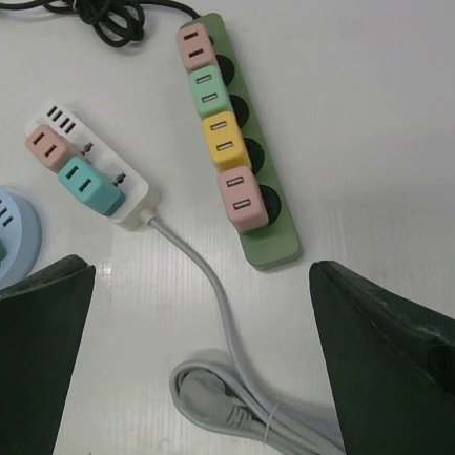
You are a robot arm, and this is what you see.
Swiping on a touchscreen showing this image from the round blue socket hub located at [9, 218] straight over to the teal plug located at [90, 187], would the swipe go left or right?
Right
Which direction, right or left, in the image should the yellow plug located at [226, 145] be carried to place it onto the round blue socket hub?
Left
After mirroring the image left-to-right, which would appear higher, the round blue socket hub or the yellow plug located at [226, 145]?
The yellow plug
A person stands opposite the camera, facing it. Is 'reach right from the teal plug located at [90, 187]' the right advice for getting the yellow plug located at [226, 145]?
No
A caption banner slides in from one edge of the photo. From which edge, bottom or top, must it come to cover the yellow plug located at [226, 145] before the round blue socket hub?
Top
